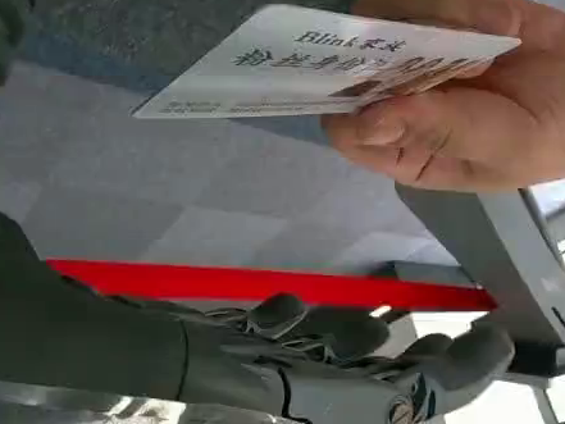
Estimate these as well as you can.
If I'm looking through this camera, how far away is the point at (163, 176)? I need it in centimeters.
Approximately 189.8 centimeters.

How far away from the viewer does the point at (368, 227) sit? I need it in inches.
Approximately 102.7 inches.

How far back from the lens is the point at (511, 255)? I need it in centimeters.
Approximately 103.1 centimeters.

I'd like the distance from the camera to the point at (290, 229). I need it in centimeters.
Approximately 242.9 centimeters.

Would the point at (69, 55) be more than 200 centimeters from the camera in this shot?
Nope.

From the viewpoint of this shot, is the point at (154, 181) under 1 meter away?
Nope.

